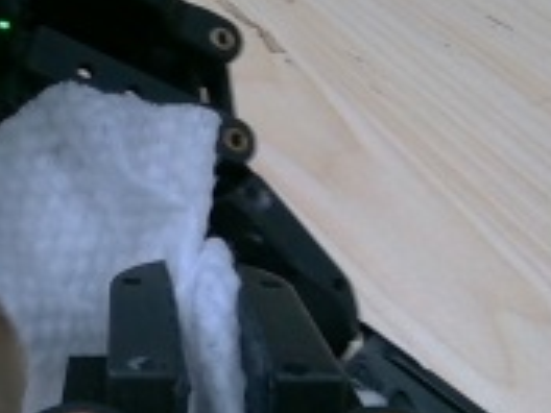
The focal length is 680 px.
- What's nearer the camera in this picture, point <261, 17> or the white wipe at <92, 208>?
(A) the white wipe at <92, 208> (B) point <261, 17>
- (A)
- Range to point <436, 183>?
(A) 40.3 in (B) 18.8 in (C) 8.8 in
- (C)
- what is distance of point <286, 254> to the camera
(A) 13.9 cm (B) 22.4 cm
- (A)
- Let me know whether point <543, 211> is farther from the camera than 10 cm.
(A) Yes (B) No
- (A)
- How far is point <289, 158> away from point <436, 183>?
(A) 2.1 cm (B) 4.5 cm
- (B)
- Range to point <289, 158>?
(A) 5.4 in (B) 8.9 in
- (B)
